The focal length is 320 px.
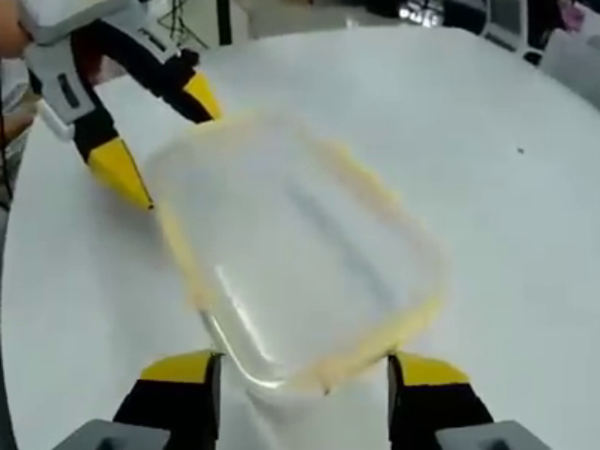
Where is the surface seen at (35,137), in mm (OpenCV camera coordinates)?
(-405, -131, 348)

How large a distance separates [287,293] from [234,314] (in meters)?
0.037

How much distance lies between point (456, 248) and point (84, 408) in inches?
11.59

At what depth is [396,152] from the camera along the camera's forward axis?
1.025 ft

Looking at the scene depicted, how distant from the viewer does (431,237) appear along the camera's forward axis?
0.240 metres

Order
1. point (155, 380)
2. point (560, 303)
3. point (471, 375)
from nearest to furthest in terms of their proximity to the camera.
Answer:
point (155, 380) → point (471, 375) → point (560, 303)

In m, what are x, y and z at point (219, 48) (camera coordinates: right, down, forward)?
(-0.153, -0.336, 0.528)

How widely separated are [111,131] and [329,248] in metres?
0.164

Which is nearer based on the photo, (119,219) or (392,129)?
(119,219)

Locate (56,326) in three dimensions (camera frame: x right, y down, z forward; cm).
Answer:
(-18.1, 7.7, 17.7)

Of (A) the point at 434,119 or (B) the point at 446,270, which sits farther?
(A) the point at 434,119

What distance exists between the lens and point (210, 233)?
0.765 feet

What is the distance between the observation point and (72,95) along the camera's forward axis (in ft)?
0.461

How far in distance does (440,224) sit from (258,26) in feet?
12.035

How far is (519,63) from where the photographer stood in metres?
0.641

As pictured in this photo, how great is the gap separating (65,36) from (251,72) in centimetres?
33.4

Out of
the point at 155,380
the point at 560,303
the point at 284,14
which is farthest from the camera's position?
the point at 284,14

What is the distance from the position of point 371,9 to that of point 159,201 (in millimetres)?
5085

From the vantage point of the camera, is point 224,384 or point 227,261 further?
point 227,261

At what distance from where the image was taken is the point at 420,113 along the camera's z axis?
1.223ft

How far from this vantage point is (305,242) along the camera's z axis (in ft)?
0.752

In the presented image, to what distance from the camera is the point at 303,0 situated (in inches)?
155.08

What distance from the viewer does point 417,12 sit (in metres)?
3.725
